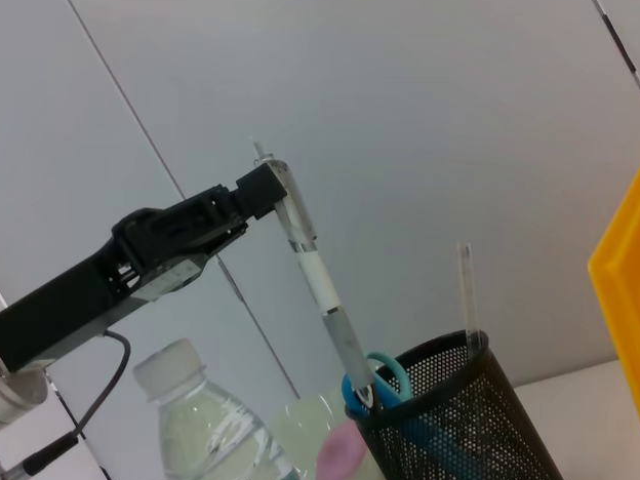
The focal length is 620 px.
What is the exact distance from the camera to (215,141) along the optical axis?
0.581 m

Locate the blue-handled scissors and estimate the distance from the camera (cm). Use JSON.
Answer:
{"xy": [377, 378], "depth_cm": 32.9}

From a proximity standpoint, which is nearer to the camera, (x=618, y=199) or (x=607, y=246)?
(x=607, y=246)

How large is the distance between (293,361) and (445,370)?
0.957 ft

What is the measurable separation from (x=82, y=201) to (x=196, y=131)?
19.9 centimetres

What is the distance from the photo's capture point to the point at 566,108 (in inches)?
16.65

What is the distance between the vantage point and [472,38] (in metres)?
0.439

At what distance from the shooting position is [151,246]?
31.7 cm

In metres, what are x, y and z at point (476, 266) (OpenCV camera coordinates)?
(0.124, 0.021, 0.492)

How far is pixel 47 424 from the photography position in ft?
2.789

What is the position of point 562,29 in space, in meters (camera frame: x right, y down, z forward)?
(0.159, -0.138, 0.409)

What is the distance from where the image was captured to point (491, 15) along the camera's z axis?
1.405ft

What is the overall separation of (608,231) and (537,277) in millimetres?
170

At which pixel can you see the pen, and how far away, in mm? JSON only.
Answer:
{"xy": [317, 280], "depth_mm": 340}

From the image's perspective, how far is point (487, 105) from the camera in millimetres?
448

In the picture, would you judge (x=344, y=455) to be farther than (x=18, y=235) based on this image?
No

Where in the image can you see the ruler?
[467, 290]

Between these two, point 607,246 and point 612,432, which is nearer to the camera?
point 607,246

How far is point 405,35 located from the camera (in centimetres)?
46.2

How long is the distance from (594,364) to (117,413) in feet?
1.953
